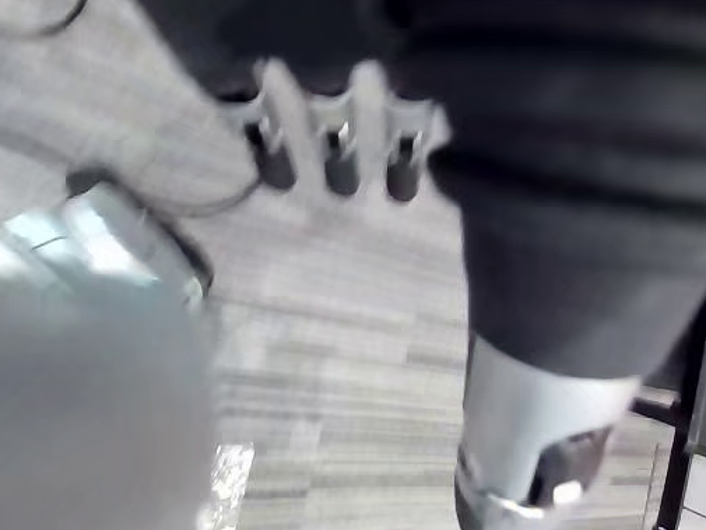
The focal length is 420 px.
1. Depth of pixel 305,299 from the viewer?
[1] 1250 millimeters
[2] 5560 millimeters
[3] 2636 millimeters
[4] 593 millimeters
[4]
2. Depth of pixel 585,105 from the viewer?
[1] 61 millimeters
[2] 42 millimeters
[1]
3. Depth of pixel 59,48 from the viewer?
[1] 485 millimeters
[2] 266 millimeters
[1]
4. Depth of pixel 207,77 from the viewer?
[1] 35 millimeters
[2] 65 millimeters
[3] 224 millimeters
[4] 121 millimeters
[4]
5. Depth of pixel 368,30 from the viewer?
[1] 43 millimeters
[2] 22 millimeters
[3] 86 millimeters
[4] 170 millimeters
[3]
